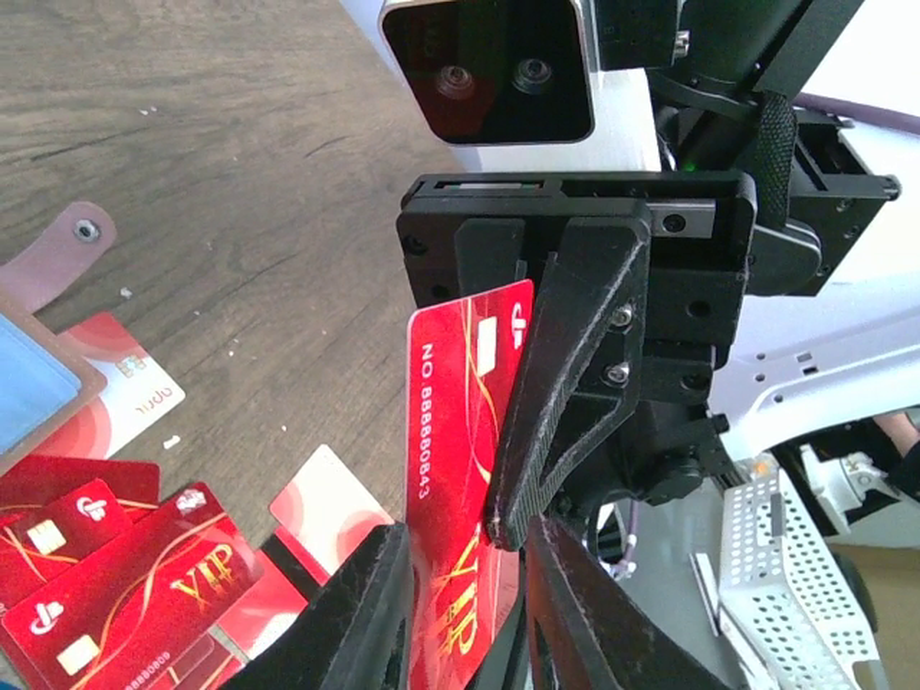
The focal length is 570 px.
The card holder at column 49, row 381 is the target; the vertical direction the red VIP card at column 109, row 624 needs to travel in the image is up.
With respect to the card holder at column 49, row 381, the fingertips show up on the right side of the frame.
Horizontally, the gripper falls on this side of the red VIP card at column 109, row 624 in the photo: right
